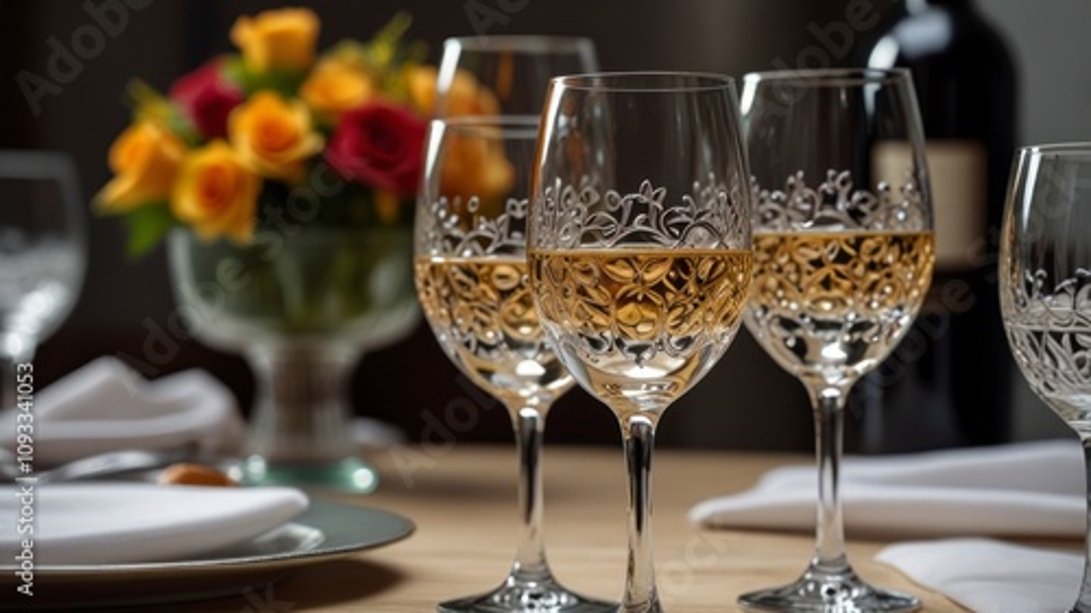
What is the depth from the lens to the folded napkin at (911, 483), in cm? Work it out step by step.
Edges: (693, 506), (1086, 506)
Actual size parallel to the image plane ~ 17.8 cm
Size in pixels = 1086 - 693 = 393 px
Focal length ~ 3390 px
Depth = focal length * actual size / size in pixels = 3390 * 17.8 / 393 = 153.5 cm
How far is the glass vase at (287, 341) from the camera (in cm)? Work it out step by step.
Edges: (293, 228), (292, 483)
Actual size parallel to the image plane ~ 13.5 cm
Size in pixels = sqrt((293 - 292)**2 + (483 - 228)**2) = 255 px
Depth = focal length * actual size / size in pixels = 3390 * 13.5 / 255 = 179.5 cm
